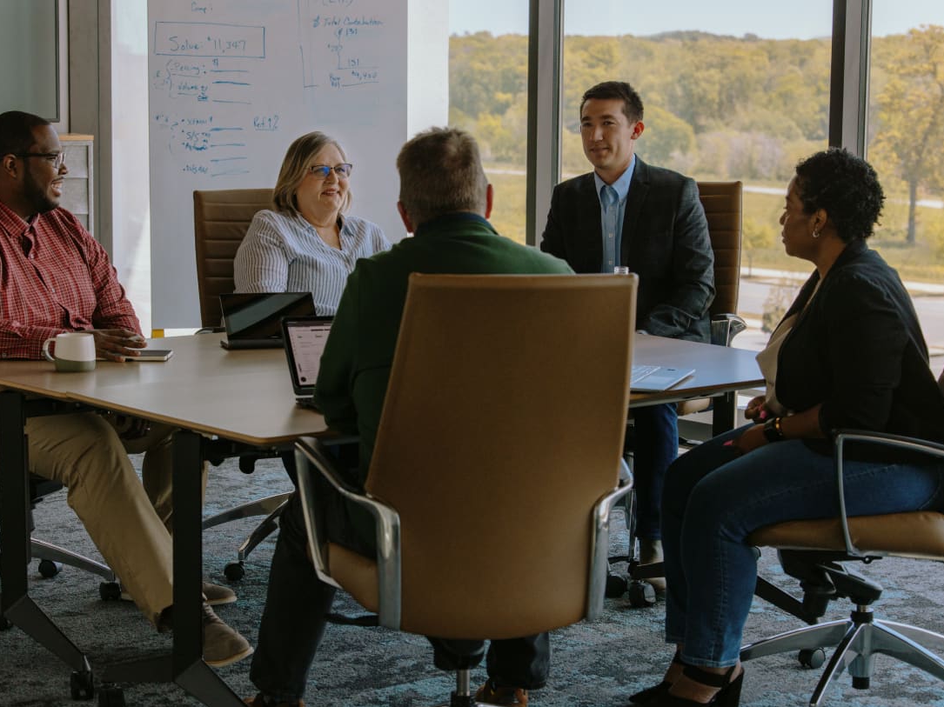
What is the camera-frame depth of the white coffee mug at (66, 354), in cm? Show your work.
Opposite edges: (42, 351), (96, 351)
Physical size across the view: about 11.9 cm
Apparent size = 96 - 42 = 54 px
Focal length: about 1250 px
Depth = focal length * physical size / apparent size = 1250 * 11.9 / 54 = 275.5 cm
